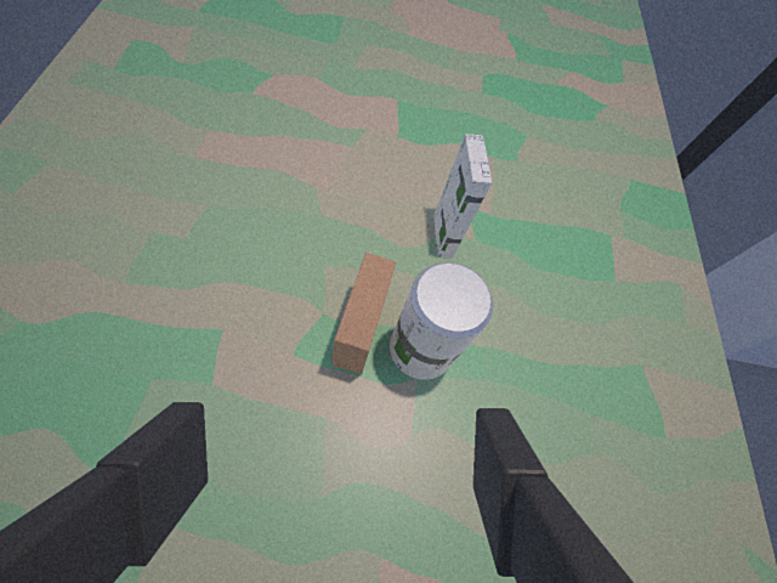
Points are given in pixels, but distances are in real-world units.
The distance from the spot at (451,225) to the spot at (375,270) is 10.4 cm.
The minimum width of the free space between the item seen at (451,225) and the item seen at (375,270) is 7.9 cm.
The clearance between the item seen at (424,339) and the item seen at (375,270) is 1.7 cm.
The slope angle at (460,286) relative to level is 0°.
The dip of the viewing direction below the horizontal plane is 62°.
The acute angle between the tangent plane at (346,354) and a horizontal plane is 90°.
